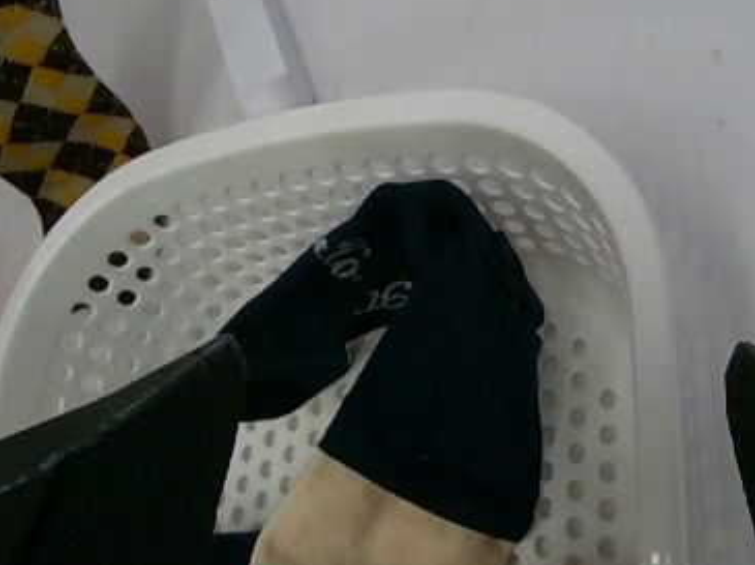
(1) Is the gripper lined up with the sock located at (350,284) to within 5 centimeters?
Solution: No.
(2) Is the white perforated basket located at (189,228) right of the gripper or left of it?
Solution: Should be left.
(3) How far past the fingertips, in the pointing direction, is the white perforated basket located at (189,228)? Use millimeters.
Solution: The white perforated basket located at (189,228) is 117 millimeters ahead.
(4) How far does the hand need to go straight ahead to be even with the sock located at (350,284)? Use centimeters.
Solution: Around 8 centimeters to go.
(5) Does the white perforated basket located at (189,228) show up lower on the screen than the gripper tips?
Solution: No.
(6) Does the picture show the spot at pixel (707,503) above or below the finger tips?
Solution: In the picture, the spot at pixel (707,503) is below the finger tips.
